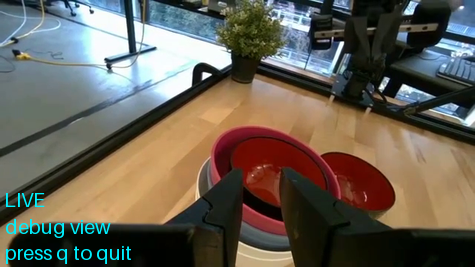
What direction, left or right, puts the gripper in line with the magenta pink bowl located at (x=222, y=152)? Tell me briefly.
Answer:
Confirmed: left.
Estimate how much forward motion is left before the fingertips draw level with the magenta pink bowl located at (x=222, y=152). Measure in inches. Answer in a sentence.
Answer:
That'd be 6.1 inches.
